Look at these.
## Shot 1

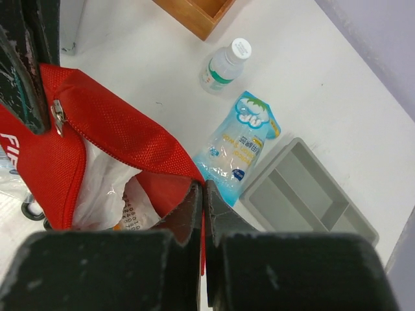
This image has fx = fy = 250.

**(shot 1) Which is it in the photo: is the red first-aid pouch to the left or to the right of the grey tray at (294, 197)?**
Left

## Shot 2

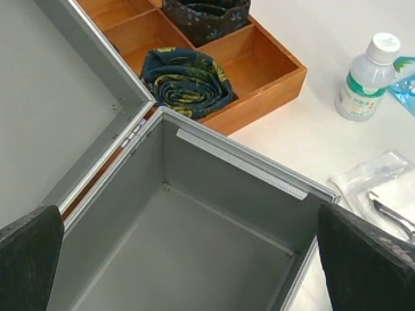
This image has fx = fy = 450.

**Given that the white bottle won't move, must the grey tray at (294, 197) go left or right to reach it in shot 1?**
Left

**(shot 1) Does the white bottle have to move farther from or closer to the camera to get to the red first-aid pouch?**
Closer

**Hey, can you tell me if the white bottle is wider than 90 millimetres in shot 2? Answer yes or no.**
No

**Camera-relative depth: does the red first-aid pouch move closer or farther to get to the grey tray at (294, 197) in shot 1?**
Farther

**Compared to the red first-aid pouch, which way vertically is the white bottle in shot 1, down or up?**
Up

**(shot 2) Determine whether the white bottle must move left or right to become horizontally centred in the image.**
Left

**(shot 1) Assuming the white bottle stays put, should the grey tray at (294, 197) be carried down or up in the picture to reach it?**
Up

